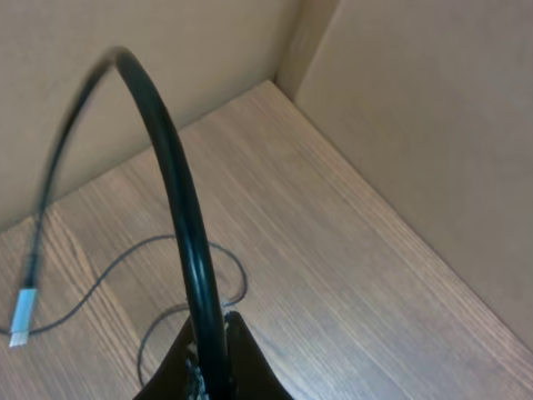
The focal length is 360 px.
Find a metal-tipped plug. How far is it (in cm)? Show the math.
Pixel: (27, 293)
Edges: (16, 346), (28, 288)
Span in pixels = √((28 - 16)² + (346 - 288)²) = 59 px
Physical span ≈ 6.4 cm
Distance from the camera = focal length · physical span / span in pixels = 360 · 6.4 / 59 = 39.1 cm
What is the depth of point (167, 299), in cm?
43.7
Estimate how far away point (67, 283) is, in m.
0.433
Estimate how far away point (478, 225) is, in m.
0.416
